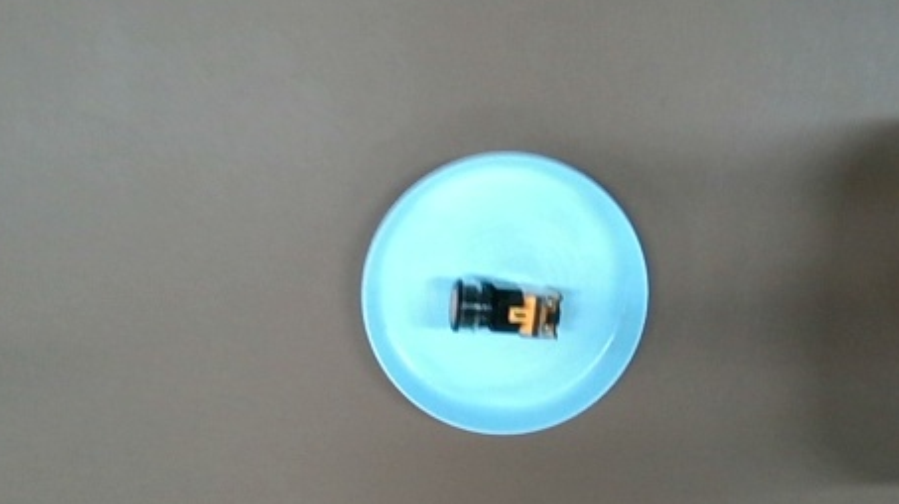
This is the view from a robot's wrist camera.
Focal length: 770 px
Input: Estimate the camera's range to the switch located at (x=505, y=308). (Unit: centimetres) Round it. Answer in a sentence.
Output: The distance between the lens and the switch located at (x=505, y=308) is 48 centimetres.
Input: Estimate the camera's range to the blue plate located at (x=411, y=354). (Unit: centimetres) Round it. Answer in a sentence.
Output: The distance between the lens and the blue plate located at (x=411, y=354) is 52 centimetres.
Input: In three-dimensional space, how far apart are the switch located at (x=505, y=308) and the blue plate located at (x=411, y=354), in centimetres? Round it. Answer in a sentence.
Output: The blue plate located at (x=411, y=354) lies at a distance from the switch located at (x=505, y=308) of about 8 centimetres.
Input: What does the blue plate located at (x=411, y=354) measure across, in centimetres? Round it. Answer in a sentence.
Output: Side to side, the width of the blue plate located at (x=411, y=354) is about 19 centimetres.
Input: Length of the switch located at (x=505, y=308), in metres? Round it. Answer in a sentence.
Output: In real life, the switch located at (x=505, y=308) is about 0.07 metres long.
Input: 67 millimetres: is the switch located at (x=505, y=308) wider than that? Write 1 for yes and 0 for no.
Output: 0
